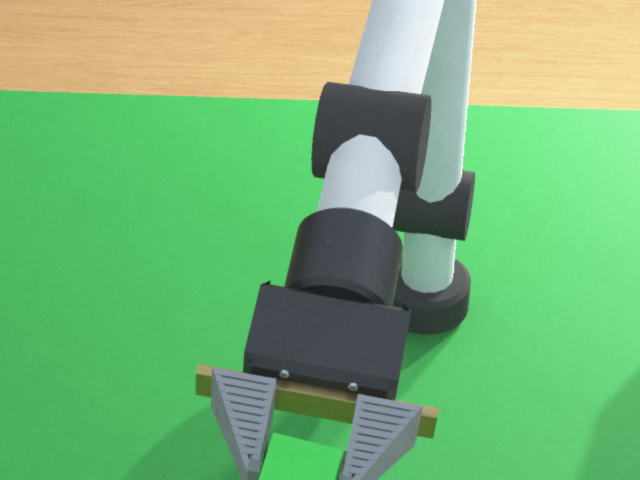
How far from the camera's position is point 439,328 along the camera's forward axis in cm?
148.2

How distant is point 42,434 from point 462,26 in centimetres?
43.1

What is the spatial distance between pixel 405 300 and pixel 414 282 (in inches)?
0.62

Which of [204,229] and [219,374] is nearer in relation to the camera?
[219,374]

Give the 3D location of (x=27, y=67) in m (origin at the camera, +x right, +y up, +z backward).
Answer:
(-0.451, 0.266, -2.932)

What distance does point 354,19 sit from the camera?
9.988 ft

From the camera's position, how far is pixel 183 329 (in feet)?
4.889

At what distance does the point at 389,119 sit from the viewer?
1.010 metres

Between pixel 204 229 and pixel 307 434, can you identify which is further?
pixel 204 229

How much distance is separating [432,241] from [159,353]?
228 millimetres

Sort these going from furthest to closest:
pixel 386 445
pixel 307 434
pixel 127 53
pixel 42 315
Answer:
pixel 127 53
pixel 42 315
pixel 307 434
pixel 386 445

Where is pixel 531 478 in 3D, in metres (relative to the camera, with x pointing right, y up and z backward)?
(0.154, -0.173, -1.380)

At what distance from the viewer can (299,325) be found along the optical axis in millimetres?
934

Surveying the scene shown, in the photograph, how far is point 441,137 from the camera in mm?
1373

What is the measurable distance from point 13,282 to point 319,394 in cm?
65.3

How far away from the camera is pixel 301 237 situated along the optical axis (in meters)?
0.974

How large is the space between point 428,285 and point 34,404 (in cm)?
31.4

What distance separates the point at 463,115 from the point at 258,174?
1.014 ft

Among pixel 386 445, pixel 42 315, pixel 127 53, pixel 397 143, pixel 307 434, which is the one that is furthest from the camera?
pixel 127 53

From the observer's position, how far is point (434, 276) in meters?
1.464

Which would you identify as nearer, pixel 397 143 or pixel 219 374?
pixel 219 374

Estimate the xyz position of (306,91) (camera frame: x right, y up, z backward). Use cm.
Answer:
(-2.1, 22.6, -289.8)

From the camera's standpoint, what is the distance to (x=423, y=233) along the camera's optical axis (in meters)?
1.435
